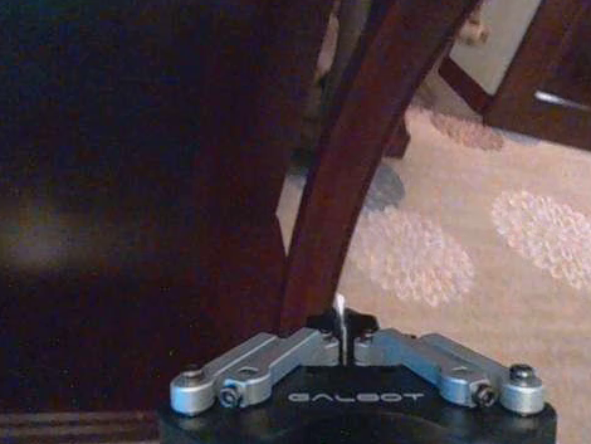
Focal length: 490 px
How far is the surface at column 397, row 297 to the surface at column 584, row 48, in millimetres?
1355 millimetres or so.

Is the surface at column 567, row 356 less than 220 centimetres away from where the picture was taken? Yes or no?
Yes.

